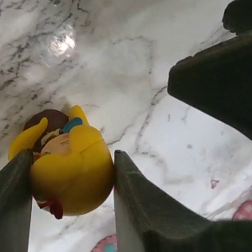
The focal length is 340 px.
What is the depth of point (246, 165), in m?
0.242
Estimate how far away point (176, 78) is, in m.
0.119
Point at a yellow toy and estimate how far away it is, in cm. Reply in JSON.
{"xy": [67, 167], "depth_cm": 12.2}
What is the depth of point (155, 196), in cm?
9.1
